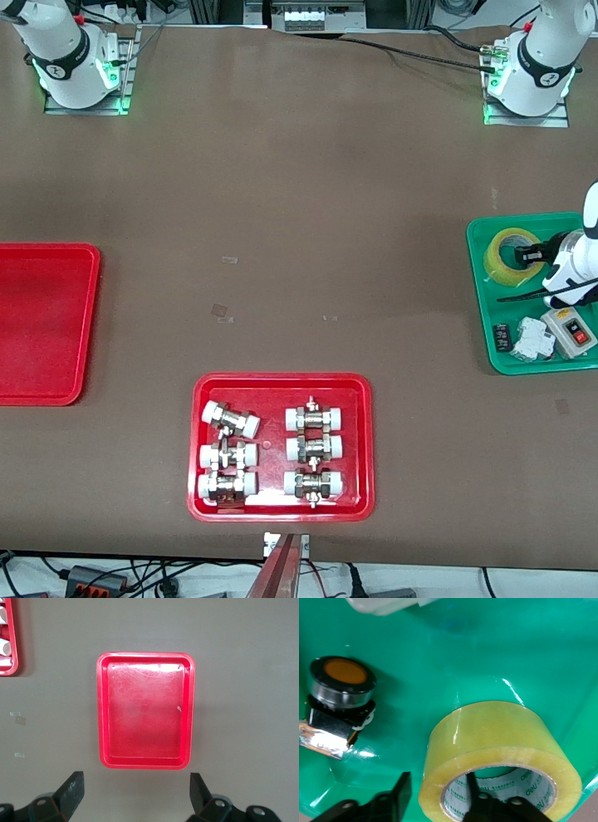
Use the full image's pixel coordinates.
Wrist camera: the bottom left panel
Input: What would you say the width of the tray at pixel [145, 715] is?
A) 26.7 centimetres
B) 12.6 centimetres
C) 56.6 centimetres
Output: A
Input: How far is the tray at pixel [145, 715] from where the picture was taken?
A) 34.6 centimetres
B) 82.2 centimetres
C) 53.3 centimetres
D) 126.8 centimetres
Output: C
